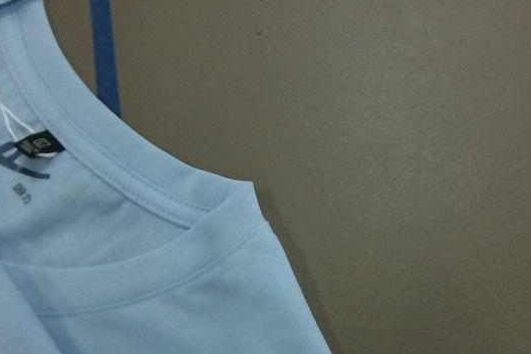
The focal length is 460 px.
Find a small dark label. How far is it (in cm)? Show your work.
Pixel: (38, 143)
Opposite edges: (18, 148), (56, 140)
Apparent size = √((56 − 18)² + (148 − 140)²) = 39 px
Physical size ≈ 1.7 cm
Distance from the camera = focal length × physical size / apparent size = 460 × 1.7 / 39 = 20.1 cm
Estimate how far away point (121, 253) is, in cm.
18.5
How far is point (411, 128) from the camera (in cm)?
19.8
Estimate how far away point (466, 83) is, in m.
0.204
